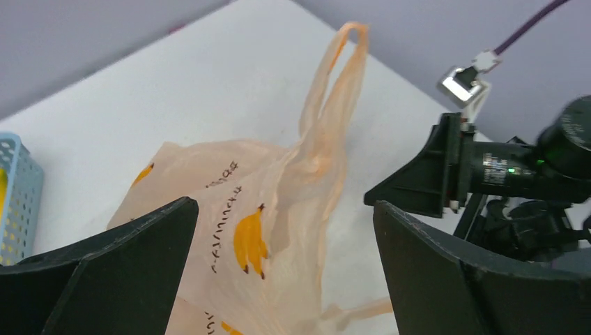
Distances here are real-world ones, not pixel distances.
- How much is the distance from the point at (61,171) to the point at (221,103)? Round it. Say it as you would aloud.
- eleven inches
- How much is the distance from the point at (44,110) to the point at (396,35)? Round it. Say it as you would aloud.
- twenty-nine inches
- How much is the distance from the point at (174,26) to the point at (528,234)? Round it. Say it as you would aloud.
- thirty inches
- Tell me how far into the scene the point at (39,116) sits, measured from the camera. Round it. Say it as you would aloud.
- nineteen inches
